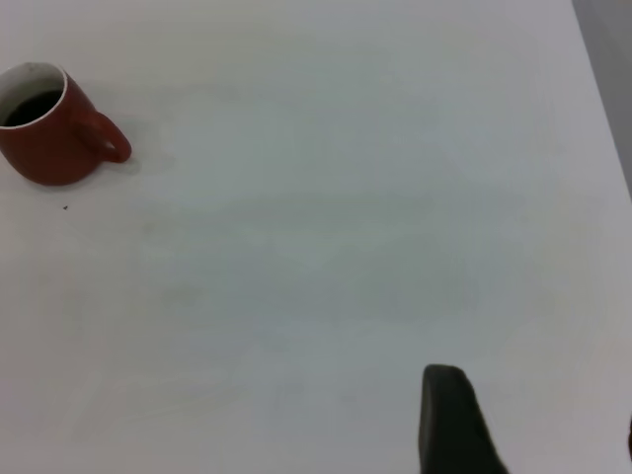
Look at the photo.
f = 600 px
- the spot at pixel x=481, y=400 depth: 46.4 centimetres
- the spot at pixel x=552, y=203 z distance from camera: 54.3 centimetres
- the spot at pixel x=524, y=329 depth estimate: 48.9 centimetres
- viewer distance to the spot at pixel x=599, y=367: 47.1 centimetres
- viewer distance to the spot at pixel x=489, y=324: 49.3 centimetres
- measured depth of the spot at pixel x=84, y=231: 55.8 centimetres
